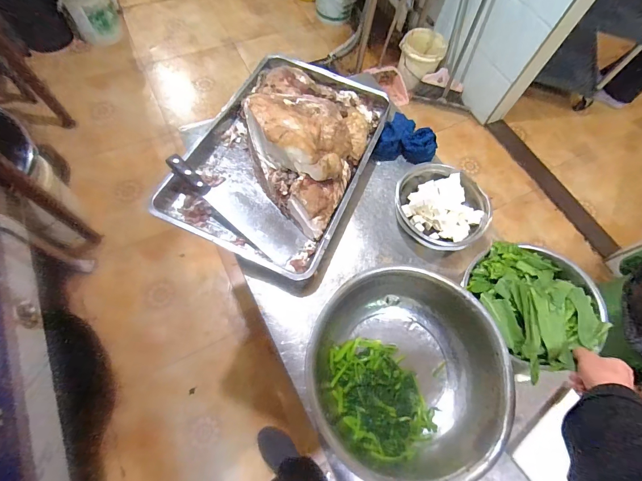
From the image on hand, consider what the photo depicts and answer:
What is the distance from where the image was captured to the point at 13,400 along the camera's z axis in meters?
0.714

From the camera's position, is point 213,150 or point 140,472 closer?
point 213,150

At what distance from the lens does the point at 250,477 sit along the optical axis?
3.817 ft

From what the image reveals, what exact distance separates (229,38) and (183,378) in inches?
80.11

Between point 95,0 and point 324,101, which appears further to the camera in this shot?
point 95,0

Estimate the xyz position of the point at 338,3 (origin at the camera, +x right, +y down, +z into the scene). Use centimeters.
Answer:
(11.2, -157.0, 210.0)

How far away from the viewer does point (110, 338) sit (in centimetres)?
131.6

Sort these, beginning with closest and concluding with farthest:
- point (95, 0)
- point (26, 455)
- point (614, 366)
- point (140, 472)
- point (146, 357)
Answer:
point (614, 366) → point (26, 455) → point (140, 472) → point (146, 357) → point (95, 0)

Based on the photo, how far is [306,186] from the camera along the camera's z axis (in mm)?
681

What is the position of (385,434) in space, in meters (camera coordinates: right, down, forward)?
(0.109, 0.327, 0.535)

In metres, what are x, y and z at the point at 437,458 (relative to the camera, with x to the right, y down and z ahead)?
(0.191, 0.356, 0.520)

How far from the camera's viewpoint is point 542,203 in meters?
1.785

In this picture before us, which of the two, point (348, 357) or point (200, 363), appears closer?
point (348, 357)

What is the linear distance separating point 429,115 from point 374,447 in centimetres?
189.7

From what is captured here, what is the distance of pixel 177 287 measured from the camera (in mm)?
1420

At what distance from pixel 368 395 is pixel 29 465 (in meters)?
0.754

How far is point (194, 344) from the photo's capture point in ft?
4.396

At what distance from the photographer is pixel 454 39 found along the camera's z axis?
6.044ft

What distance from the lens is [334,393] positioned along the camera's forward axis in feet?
1.905

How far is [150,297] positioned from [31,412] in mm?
661

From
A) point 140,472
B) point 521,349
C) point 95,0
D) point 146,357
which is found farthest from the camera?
point 95,0

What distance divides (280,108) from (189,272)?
1020 millimetres

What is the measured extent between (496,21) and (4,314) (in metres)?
2.275
